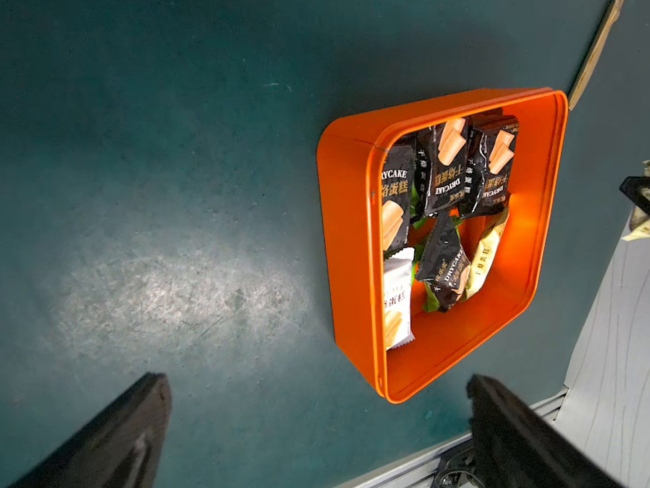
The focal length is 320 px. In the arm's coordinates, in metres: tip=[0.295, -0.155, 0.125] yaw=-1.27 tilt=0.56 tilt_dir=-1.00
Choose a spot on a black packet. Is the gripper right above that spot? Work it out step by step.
Black packet: pixel (438, 178)
Going straight down, the gripper lands at: (221, 253)
Error right in the picture ~ 0.139 m
Error up in the picture ~ 0.033 m
Picture right, in the arm's axes = (cos(yaw), sin(yaw)) = (cos(-1.27), sin(-1.27)) = (0.296, -0.955)
Picture up, in the arm's axes = (-sin(yaw), cos(yaw)) = (0.955, 0.296)
Move = error right * picture right + error up * picture up = 0.139 * (0.296, -0.955) + 0.033 * (0.955, 0.296) = (0.073, -0.123) m
Goal = tip + move = (0.295, -0.155) + (0.073, -0.123) = (0.368, -0.278) m
Distance to move = sqrt(0.073**2 + (-0.123)**2) = 0.143 m
Lined up (within 0.02 m)? 0.143 >= 0.02, so no
